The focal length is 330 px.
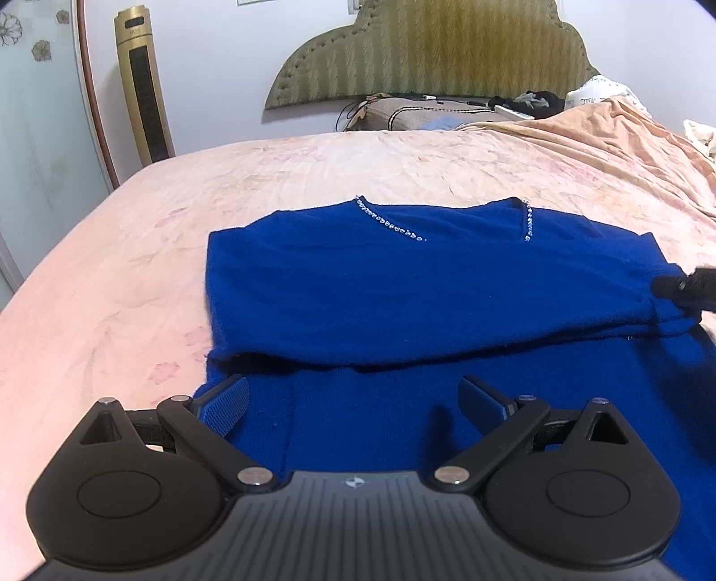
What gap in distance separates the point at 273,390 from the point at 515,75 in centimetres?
184.9

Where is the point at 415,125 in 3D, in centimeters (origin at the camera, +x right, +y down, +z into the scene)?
(18.2, -51.1, 88.7)

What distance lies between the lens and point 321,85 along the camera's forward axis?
1.173m

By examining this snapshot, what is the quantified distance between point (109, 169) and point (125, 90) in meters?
0.458

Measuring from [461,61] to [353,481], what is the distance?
168.9 centimetres

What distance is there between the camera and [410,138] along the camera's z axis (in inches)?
22.49

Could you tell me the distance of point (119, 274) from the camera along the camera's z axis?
0.282m

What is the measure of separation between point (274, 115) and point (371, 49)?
0.499 m

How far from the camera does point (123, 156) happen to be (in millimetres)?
1124

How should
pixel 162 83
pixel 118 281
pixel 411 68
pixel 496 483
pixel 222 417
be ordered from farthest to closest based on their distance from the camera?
pixel 411 68 → pixel 162 83 → pixel 118 281 → pixel 222 417 → pixel 496 483

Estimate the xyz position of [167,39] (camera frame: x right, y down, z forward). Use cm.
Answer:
(-73.9, -103.0, 87.6)

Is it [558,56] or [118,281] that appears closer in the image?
[118,281]

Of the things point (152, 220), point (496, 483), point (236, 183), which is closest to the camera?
point (496, 483)

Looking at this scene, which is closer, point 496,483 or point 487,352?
point 496,483

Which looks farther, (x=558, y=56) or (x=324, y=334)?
(x=558, y=56)

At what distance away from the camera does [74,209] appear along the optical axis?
891 millimetres

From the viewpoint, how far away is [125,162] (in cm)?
114.4

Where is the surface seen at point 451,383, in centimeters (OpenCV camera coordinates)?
(5.4, 4.7, 17.8)

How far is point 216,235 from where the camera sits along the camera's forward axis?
0.286 metres

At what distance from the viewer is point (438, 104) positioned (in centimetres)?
114.4

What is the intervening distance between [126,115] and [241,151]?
1.011 m

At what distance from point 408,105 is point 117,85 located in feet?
3.940

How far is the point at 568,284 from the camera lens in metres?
0.233
